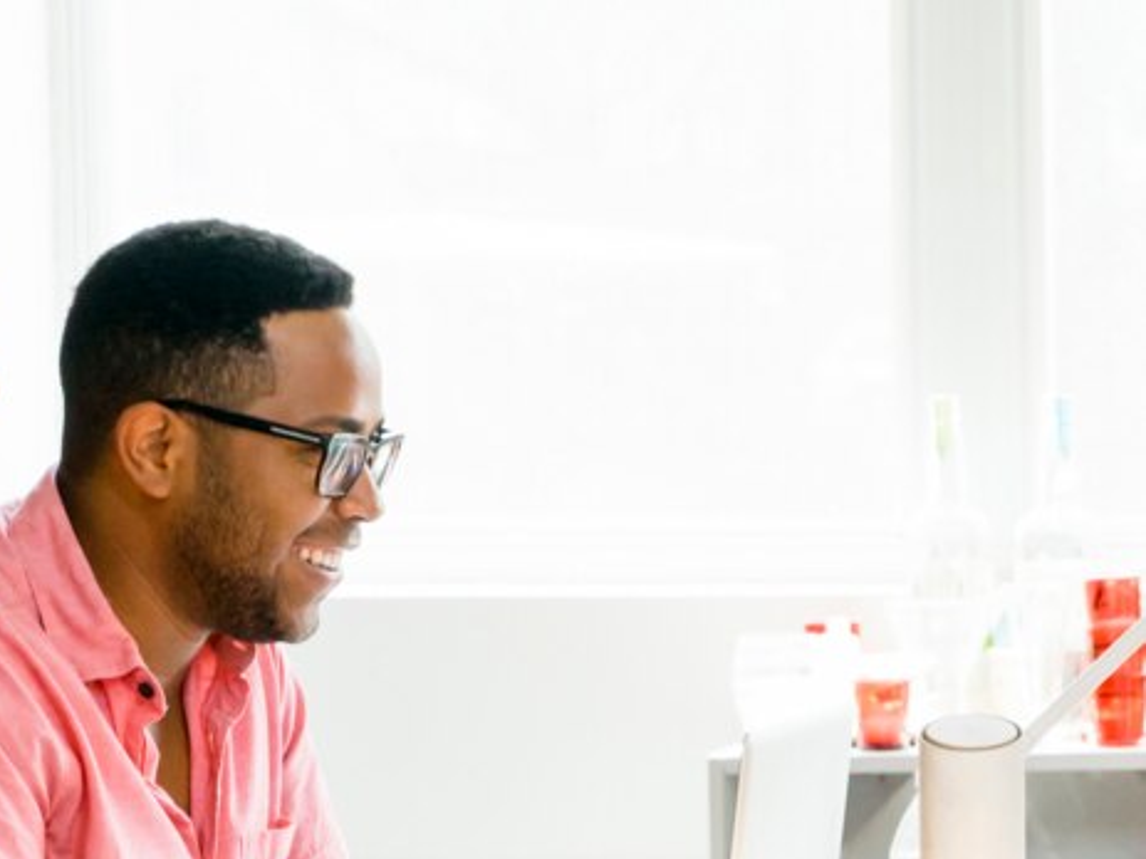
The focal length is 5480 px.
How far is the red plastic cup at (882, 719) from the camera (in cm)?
540.1
